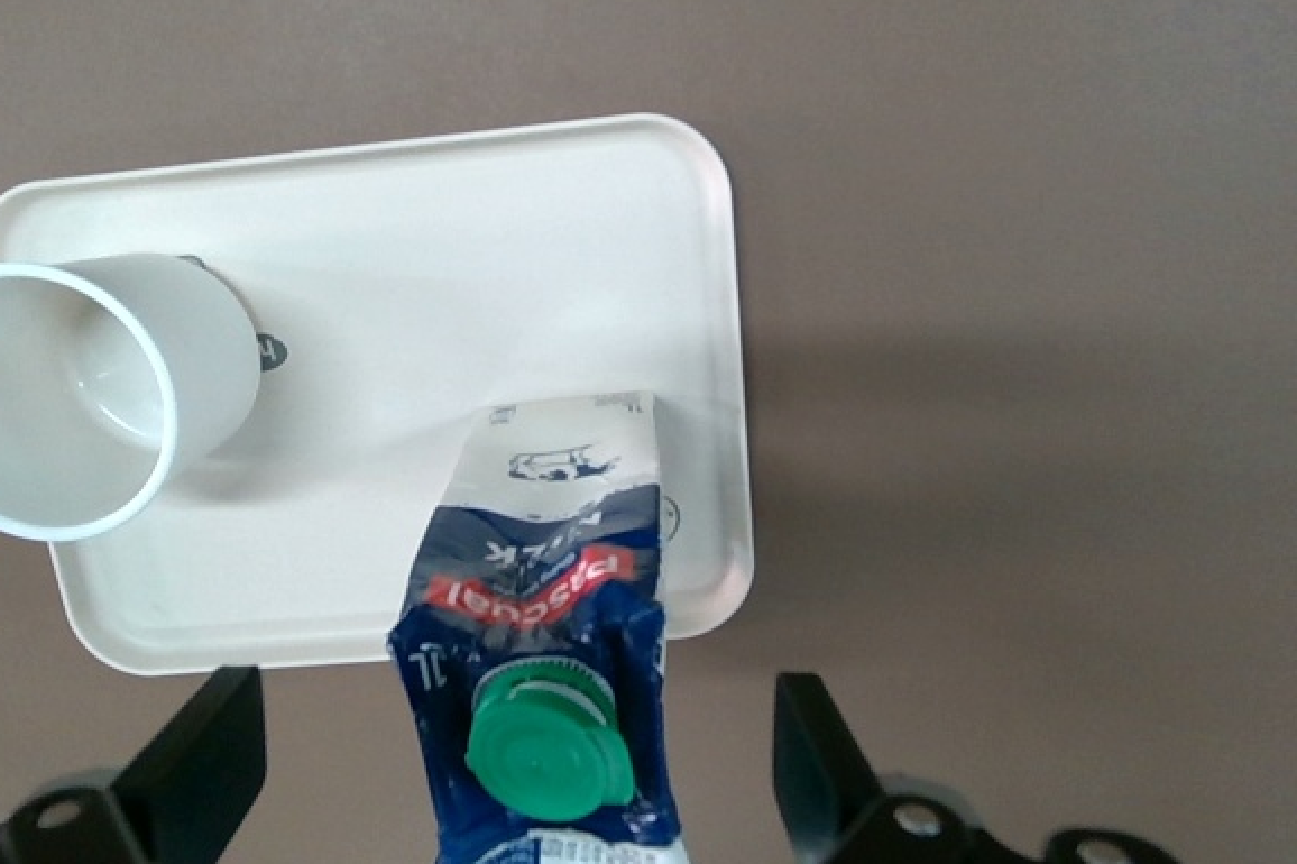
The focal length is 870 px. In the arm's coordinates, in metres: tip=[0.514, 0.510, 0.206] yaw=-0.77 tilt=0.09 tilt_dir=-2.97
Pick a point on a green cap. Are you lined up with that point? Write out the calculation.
Green cap: pixel (546, 755)
Going straight down, the gripper lands at: (542, 616)
Offset right in the picture ≈ 0.002 m
Offset up in the picture ≈ -0.019 m
Picture right, in the arm's axes = (cos(yaw), sin(yaw)) = (cos(-0.77), sin(-0.77)) = (0.718, -0.696)
Picture up, in the arm's axes = (-sin(yaw), cos(yaw)) = (0.696, 0.718)
Move = offset right * picture right + offset up * picture up = 0.002 * (0.718, -0.696) + (-0.019) * (0.696, 0.718) = (-0.012, -0.015) m
Target = tip + move = (0.514, 0.510) + (-0.012, -0.015) = (0.502, 0.495) m
Distance to move = sqrt((-0.012)^2 + (-0.015)^2) = 0.019 m
Lined up (within 0.02 m)? 0.019 < 0.02, so yes
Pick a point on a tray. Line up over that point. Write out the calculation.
Tray: pixel (427, 283)
Going straight down, the gripper lands at: (542, 616)
Offset right in the picture ≈ -0.063 m
Offset up in the picture ≈ 0.060 m
Picture right, in the arm's axes = (cos(yaw), sin(yaw)) = (cos(-0.77), sin(-0.77)) = (0.718, -0.696)
Picture up, in the arm's axes = (-sin(yaw), cos(yaw)) = (0.696, 0.718)
Move = offset right * picture right + offset up * picture up = -0.063 * (0.718, -0.696) + 0.060 * (0.696, 0.718) = (-0.003, 0.087) m
Target = tip + move = (0.514, 0.510) + (-0.003, 0.087) = (0.511, 0.597) m
Distance to move = sqrt((-0.003)^2 + 0.087^2) = 0.087 m
Lined up to begin with (within 0.02 m)? 0.087 >= 0.02, so no
